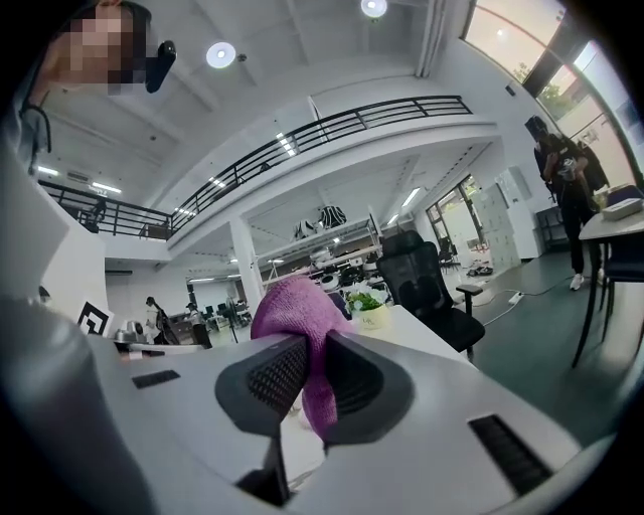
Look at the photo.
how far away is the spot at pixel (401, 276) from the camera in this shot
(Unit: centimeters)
114.7 cm
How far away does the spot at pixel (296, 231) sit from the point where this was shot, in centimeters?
234.6 cm
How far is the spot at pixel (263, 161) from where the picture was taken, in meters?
2.667 m
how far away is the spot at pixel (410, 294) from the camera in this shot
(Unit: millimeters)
1102 mm
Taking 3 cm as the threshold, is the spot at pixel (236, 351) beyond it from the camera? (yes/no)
yes
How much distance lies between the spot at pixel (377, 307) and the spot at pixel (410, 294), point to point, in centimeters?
75.6 cm
